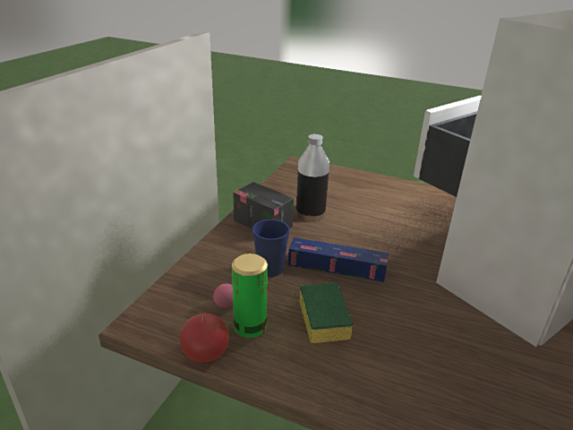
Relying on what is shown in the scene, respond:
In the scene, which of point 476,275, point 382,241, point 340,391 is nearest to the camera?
point 340,391

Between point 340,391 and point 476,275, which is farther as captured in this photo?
point 476,275

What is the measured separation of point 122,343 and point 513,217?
640 mm

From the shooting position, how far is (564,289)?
2.354 ft

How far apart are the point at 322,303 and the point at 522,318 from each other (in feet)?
1.07

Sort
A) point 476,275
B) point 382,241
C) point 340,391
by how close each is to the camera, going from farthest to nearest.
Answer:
point 382,241, point 476,275, point 340,391

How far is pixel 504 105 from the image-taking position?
70.0cm

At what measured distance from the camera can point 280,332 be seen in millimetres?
789

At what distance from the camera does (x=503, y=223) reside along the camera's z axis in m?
0.76

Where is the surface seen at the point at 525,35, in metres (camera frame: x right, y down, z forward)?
(0.323, -0.243, 0.648)

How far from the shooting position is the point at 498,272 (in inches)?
31.22

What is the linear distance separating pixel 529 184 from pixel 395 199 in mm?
492

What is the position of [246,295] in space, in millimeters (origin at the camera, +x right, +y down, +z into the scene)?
(-60, 120, 725)

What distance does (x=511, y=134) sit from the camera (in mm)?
705

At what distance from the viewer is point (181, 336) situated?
0.71m

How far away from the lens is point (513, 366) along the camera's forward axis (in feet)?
2.42

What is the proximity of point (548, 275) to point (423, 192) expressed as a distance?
52.7cm

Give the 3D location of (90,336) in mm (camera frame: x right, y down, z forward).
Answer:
(-468, 290, 1165)

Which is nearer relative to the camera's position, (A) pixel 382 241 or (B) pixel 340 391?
(B) pixel 340 391

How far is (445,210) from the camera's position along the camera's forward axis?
115.0 centimetres

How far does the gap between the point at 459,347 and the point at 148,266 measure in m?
0.85

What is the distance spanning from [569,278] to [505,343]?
15.1cm
